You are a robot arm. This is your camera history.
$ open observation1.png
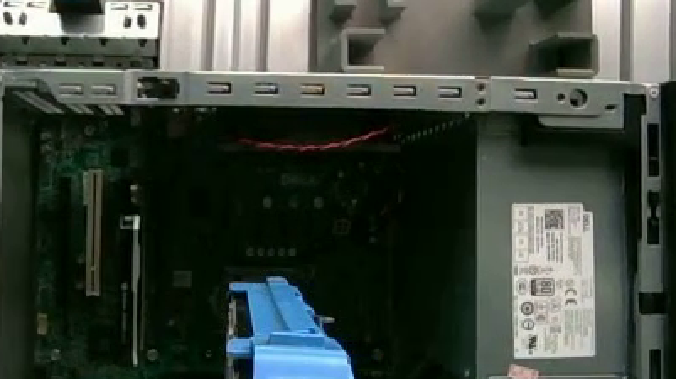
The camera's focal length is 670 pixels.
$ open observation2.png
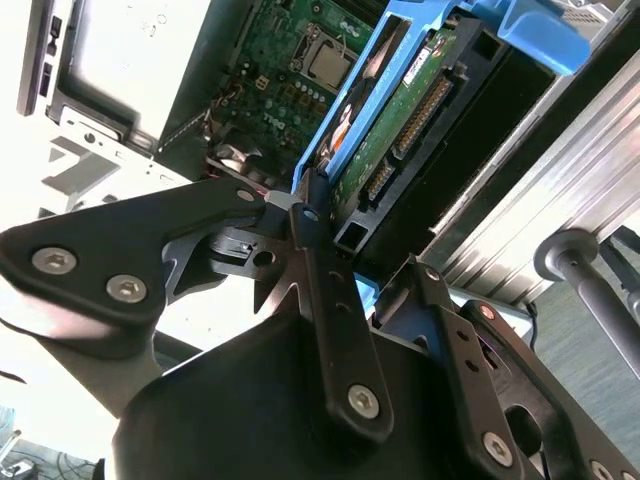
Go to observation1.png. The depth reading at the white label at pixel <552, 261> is 333mm.
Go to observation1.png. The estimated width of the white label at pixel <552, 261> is 42mm.
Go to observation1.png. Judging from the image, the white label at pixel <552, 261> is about 77mm long.
